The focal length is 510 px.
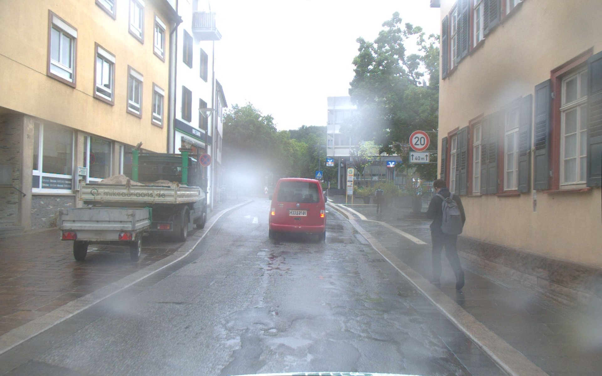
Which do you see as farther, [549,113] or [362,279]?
[362,279]

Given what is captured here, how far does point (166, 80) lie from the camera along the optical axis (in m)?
26.9

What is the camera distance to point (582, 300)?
6.39m

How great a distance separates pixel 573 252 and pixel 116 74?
18409 mm

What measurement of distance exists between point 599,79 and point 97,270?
323 inches

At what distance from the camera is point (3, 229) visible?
13.3m

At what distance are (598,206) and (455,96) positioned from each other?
7188 mm

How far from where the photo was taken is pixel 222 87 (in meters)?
39.5

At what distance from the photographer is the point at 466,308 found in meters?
7.82

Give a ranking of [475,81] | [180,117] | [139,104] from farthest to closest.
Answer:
[180,117] > [139,104] > [475,81]

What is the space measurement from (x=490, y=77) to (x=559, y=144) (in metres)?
3.42

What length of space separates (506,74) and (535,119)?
1703mm

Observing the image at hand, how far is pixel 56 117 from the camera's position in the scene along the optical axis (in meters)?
16.0

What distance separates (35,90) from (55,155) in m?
13.5

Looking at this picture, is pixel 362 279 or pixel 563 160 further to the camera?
pixel 362 279

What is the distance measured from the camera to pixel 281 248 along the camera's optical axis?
13.2m

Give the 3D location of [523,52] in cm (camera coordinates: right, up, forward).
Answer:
(369, 214, 858)

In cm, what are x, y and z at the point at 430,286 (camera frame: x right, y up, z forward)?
(203, -158, 821)

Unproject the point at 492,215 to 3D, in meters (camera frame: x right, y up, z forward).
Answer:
(3.65, -0.57, 9.91)

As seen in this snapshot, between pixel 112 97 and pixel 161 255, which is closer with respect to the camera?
pixel 161 255

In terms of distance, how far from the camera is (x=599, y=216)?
20.1ft

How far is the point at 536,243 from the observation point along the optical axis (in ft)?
26.0

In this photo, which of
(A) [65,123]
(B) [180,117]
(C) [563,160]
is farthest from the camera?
(B) [180,117]
